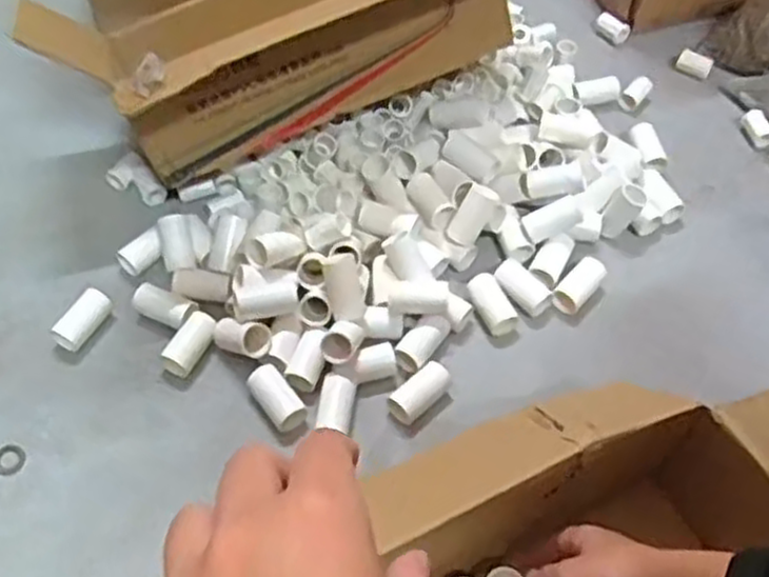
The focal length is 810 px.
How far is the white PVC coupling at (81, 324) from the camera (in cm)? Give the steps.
Endpoints: (105, 294), (58, 345)
Real span ≈ 6.3 cm
Apparent span = √((105 - 58)² + (345 - 294)²) = 69 px
Distance from the camera = focal length × real span / apparent span = 810 × 6.3 / 69 = 74.0 cm
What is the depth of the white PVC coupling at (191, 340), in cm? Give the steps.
Endpoints: (209, 315), (168, 372)
Real span ≈ 6.4 cm
Apparent span = √((209 - 168)² + (372 - 315)²) = 70 px
Distance from the camera = focal length × real span / apparent span = 810 × 6.4 / 70 = 74.1 cm
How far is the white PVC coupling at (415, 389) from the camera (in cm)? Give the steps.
Endpoints: (393, 416), (447, 370)
Real span ≈ 6.3 cm
Apparent span = √((447 - 393)² + (416 - 370)²) = 71 px
Distance from the camera = focal length × real span / apparent span = 810 × 6.3 / 71 = 71.9 cm
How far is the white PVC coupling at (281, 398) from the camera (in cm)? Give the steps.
Endpoints: (255, 369), (297, 427)
Real span ≈ 6.2 cm
Apparent span = √((297 - 255)² + (427 - 369)²) = 72 px
Distance from the camera = focal length × real span / apparent span = 810 × 6.2 / 72 = 69.8 cm
